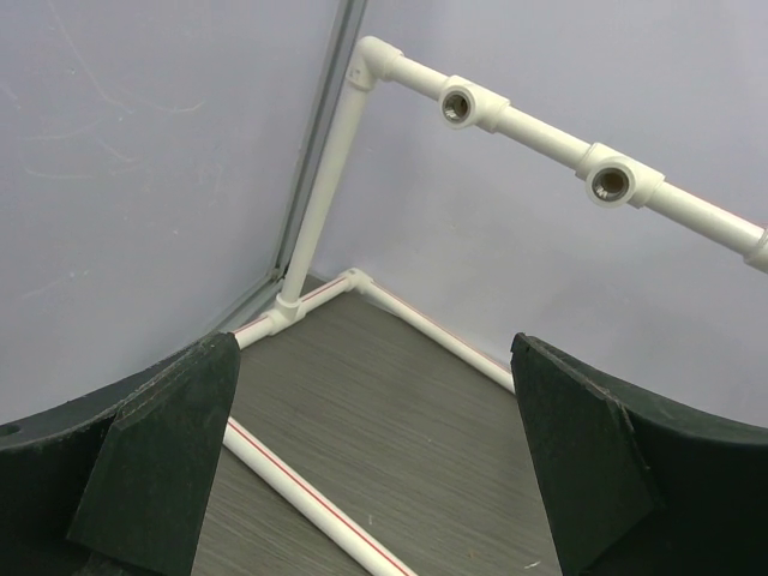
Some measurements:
Prompt: How far forward until the jaws are level with the white pipe seen at x=259, y=459? No need to be exact. Say it as you would aloud.
Response: four inches

Prompt: Is the white pipe seen at x=259, y=459 positioned to the left or right of the gripper in this frame?
Response: left

